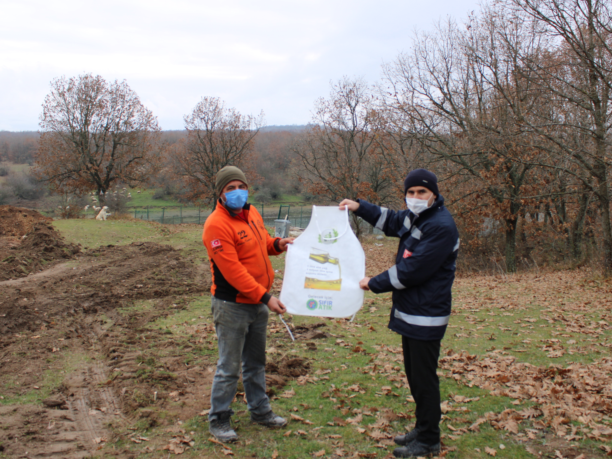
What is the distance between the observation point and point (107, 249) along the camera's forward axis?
59.3 ft

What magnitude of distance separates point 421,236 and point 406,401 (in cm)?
241

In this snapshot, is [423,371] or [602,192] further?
[602,192]

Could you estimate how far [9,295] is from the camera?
33.7ft

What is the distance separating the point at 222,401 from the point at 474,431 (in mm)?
2433

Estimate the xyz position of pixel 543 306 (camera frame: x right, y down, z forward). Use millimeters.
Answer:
(5866, 1893, 10884)

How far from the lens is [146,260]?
50.8ft

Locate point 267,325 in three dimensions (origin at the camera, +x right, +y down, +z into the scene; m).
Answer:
(-0.67, 1.69, 7.97)

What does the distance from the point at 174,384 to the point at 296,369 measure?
1.54 metres

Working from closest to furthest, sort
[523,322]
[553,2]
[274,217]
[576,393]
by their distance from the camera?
[576,393], [523,322], [553,2], [274,217]

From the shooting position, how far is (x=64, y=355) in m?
6.87

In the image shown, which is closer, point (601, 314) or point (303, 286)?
point (303, 286)

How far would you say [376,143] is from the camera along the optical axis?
32.1 m

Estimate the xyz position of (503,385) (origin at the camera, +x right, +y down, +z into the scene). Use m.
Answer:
(2.42, 1.91, 5.41)

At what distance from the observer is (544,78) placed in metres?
14.8

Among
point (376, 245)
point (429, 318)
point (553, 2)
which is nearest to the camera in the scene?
point (429, 318)

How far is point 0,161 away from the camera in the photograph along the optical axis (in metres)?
73.6

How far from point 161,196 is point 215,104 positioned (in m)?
30.2

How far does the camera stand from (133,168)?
124 ft

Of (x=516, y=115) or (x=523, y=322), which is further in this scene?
(x=516, y=115)

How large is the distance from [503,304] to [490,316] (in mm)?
1378

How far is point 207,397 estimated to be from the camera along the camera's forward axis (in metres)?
5.20

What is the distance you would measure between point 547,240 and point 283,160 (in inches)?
2200
